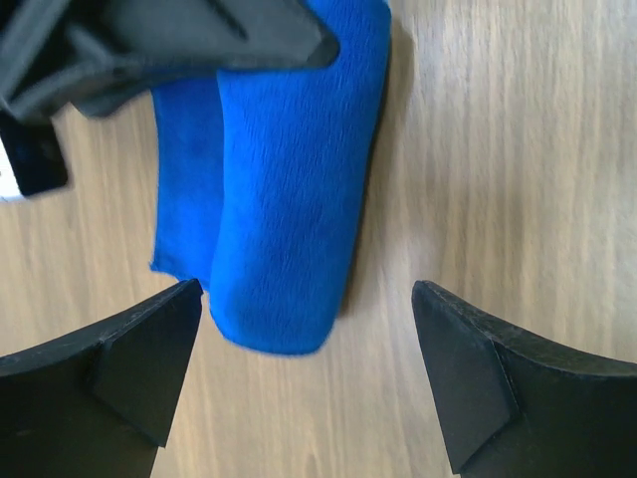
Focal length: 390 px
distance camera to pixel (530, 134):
0.16 metres.
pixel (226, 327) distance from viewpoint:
0.18 metres.
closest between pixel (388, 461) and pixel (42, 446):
Pixel (42, 446).
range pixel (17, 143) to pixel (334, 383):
0.20 metres.
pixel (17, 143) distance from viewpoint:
0.18 metres.
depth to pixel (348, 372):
0.22 metres.
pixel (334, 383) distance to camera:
0.22 metres.
